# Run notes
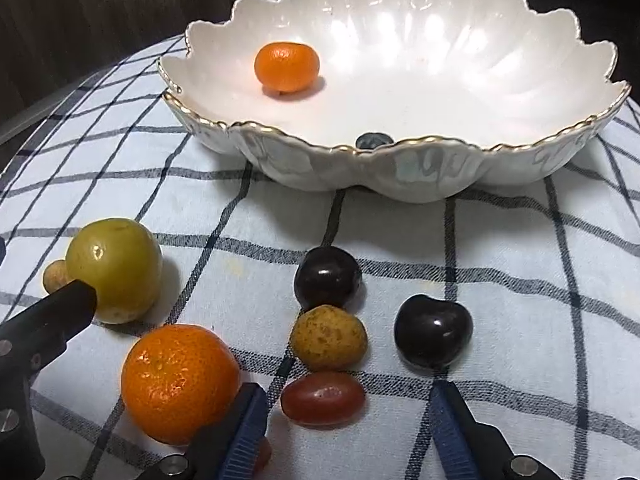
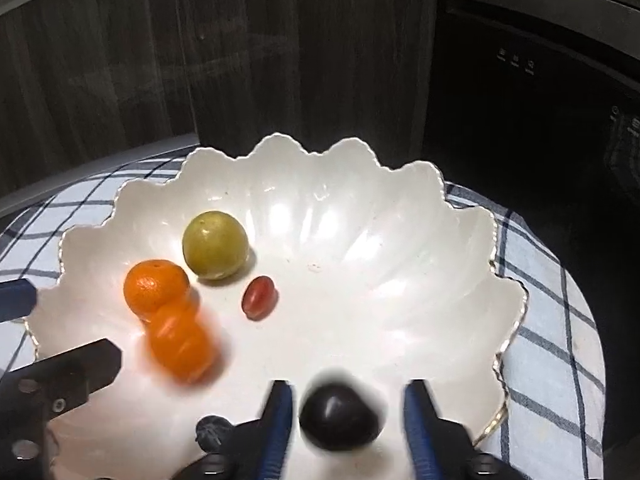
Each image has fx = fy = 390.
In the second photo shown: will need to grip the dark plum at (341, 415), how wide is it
approximately 0.024 meters

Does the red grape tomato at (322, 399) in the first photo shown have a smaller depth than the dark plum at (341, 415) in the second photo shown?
no

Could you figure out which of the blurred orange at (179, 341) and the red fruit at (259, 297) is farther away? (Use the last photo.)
the red fruit

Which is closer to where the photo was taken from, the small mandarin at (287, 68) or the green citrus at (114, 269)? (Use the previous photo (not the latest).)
the green citrus

